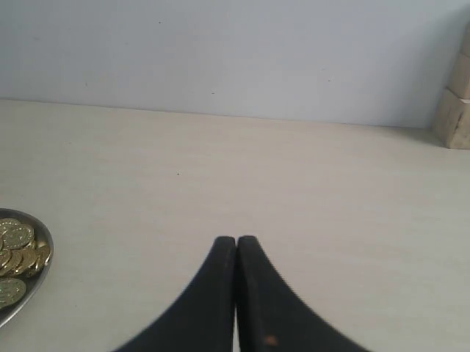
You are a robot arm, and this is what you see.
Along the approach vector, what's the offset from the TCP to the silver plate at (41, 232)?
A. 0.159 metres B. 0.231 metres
B
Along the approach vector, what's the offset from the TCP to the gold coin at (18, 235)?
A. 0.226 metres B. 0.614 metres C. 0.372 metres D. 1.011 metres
A
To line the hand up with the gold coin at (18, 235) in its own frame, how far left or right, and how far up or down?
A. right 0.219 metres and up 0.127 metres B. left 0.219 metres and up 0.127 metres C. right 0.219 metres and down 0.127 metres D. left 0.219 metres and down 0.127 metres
D
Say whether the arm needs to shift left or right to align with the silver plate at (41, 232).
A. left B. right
A
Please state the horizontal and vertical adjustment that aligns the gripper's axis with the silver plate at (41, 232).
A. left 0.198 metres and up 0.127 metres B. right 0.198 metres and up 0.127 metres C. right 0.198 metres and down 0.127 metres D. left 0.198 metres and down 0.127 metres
D
